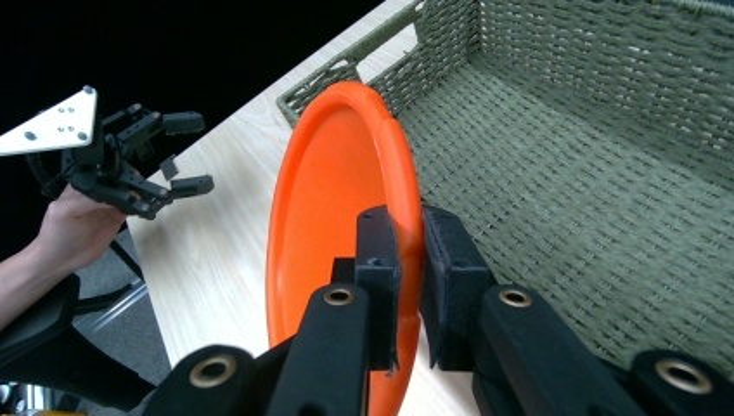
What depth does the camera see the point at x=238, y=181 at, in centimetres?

50.2 cm

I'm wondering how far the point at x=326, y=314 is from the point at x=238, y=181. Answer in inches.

18.5 in

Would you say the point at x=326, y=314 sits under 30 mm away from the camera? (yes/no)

no

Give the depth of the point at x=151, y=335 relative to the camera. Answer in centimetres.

130.8 cm

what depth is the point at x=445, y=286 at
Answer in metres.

0.076 m

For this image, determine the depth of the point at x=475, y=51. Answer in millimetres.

466 mm

